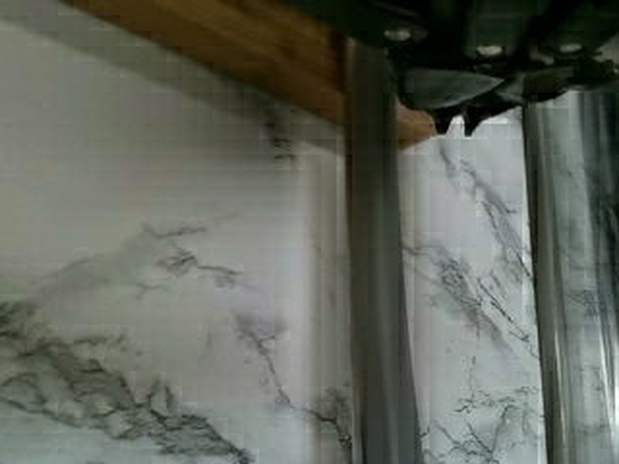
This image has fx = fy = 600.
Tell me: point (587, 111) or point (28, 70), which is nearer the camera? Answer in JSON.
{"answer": "point (28, 70)"}
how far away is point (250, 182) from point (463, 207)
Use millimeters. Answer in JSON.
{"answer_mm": 108}
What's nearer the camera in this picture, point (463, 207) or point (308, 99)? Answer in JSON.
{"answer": "point (308, 99)"}
